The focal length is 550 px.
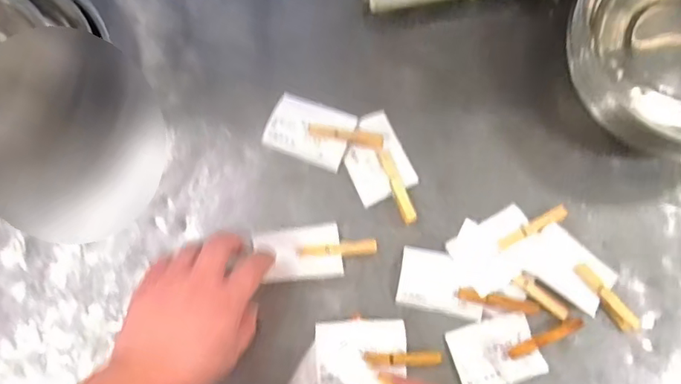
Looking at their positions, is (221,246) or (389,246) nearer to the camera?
(221,246)

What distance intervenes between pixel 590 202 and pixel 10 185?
53.9 cm

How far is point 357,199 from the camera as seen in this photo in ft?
1.692

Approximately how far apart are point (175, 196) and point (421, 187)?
23.1cm

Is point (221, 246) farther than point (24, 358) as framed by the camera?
No

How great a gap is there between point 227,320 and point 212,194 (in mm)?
150

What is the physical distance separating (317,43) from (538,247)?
289 mm

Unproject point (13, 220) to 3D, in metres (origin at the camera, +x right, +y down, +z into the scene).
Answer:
(-0.299, 0.026, 0.501)

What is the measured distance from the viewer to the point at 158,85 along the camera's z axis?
0.533 meters

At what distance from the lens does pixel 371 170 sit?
516 millimetres

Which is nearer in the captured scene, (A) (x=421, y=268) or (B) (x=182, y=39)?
(A) (x=421, y=268)

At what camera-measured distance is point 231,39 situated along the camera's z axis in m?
0.551

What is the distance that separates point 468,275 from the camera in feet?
1.615

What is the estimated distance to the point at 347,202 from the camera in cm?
51.6

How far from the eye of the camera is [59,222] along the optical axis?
0.502 meters

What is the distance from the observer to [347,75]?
0.545 m

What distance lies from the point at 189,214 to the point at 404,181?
7.91 inches

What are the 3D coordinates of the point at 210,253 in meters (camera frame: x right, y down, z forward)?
(-0.102, 0.048, 0.428)

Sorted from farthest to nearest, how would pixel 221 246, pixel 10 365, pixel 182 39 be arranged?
pixel 182 39, pixel 10 365, pixel 221 246

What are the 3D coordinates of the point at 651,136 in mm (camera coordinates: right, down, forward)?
(276, -49, 486)

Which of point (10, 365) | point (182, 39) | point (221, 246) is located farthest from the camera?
point (182, 39)

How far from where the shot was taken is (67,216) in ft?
1.649

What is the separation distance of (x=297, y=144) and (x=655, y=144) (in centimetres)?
32.1
